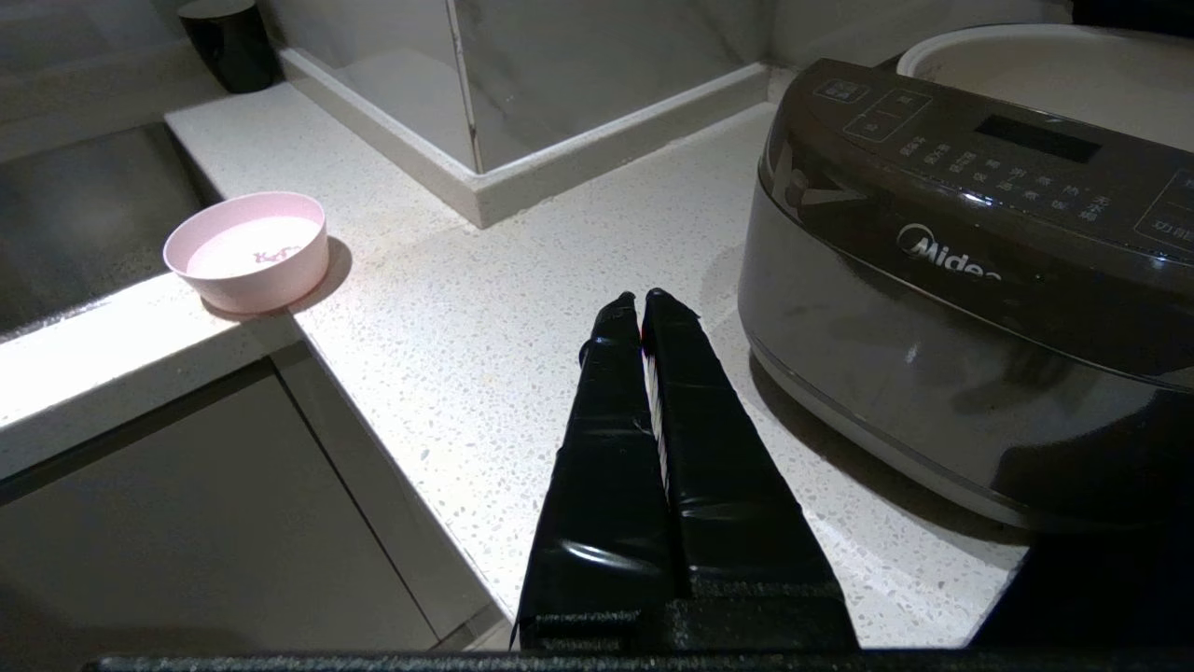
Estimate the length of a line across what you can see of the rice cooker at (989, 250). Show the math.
Physical size ≈ 17.2 cm
Endpoints: (927, 485), (1027, 108)
Size in pixels = √((1027 − 927)² + (485 − 108)²) = 390 px
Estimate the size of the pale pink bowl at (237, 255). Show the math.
Physical size ≈ 11.8 cm
Endpoints: (169, 267), (326, 241)
Size in pixels = √((326 − 169)² + (267 − 241)²) = 159 px
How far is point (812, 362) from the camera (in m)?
0.302
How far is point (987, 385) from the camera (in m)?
0.238
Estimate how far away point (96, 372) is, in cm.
42.1
